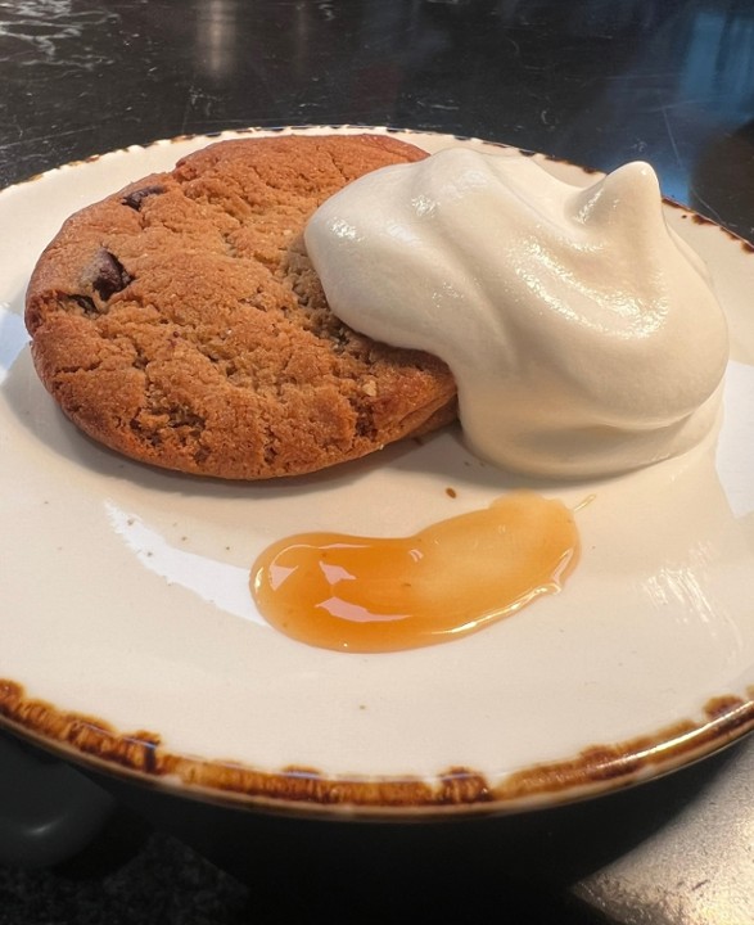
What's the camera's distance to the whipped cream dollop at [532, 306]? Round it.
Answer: Around 22 cm
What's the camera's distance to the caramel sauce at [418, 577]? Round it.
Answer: Around 21 cm
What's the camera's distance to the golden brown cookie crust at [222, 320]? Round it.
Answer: Around 23 cm
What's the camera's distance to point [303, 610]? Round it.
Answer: Around 21 cm
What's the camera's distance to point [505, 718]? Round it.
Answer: Around 19 cm
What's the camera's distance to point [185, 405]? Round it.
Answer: Around 22 cm
